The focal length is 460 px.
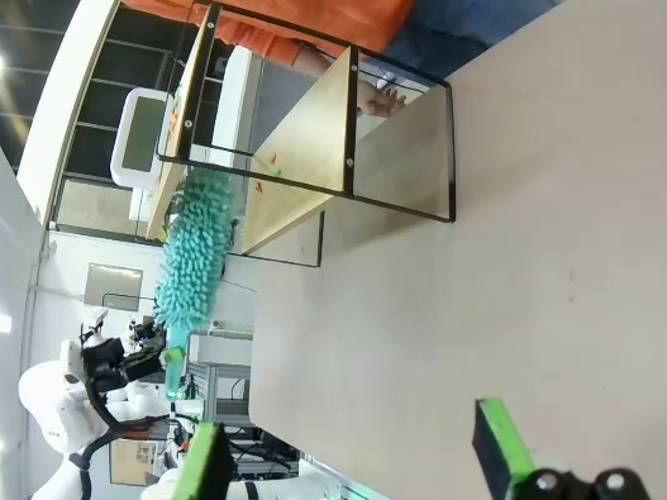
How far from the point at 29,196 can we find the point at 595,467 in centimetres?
562.2

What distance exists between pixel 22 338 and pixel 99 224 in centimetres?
171.4

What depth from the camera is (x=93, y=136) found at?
498.4 cm

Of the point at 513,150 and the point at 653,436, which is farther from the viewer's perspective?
the point at 513,150

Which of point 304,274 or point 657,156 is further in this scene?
point 304,274

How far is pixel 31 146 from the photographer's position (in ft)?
14.499

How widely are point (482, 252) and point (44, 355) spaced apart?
5.700 m

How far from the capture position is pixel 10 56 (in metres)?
4.183

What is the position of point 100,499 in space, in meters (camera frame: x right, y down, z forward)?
(-2.640, 2.753, 4.110)

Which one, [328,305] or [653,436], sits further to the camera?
[328,305]

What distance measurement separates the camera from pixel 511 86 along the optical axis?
0.497 meters

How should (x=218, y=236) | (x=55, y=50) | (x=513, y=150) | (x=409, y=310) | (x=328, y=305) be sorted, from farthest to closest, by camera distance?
1. (x=55, y=50)
2. (x=328, y=305)
3. (x=218, y=236)
4. (x=409, y=310)
5. (x=513, y=150)

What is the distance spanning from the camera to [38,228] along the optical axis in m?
4.620

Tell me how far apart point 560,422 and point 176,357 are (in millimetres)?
605

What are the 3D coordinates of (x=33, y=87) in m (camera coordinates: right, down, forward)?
(-3.540, -1.979, 4.362)

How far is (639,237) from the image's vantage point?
0.330 meters

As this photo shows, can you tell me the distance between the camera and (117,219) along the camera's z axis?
5.319 meters

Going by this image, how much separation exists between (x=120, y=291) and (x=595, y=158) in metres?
5.708

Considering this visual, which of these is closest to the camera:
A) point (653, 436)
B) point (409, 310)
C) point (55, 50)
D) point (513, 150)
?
point (653, 436)

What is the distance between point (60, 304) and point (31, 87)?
265.8 cm

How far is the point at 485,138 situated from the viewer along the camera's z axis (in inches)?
20.87

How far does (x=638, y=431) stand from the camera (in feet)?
0.970

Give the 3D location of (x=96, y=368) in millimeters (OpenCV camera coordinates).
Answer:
(-414, 202, 704)
